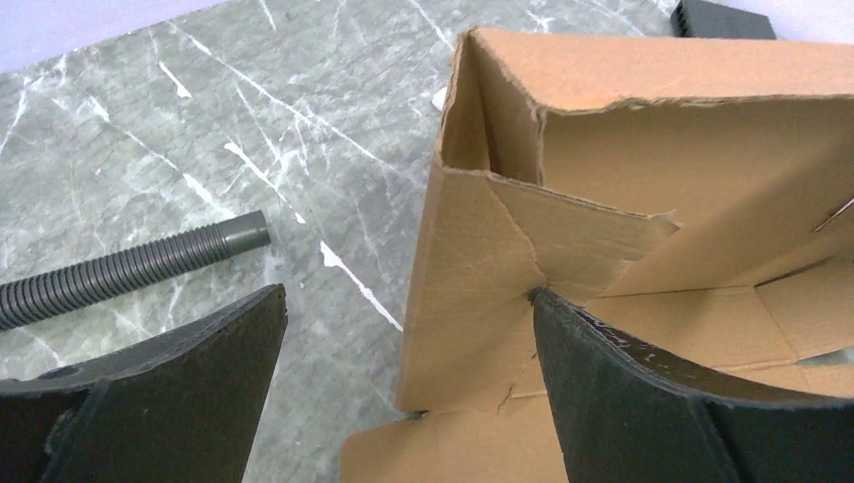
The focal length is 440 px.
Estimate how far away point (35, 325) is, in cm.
24.2
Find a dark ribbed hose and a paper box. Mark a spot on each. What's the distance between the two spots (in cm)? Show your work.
Dark ribbed hose: pixel (79, 286), depth ≈ 23.7 cm
Paper box: pixel (642, 183), depth ≈ 19.8 cm
Gap across the image ≈ 29.4 cm
Depth gap = 23.7 − 19.8 = 3.9 cm
Distance = √(gap across the image² + depth gap²) = √(29.4² + 3.9²) = 29.7 cm
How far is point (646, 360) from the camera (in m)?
0.085
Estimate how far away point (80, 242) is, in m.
0.271
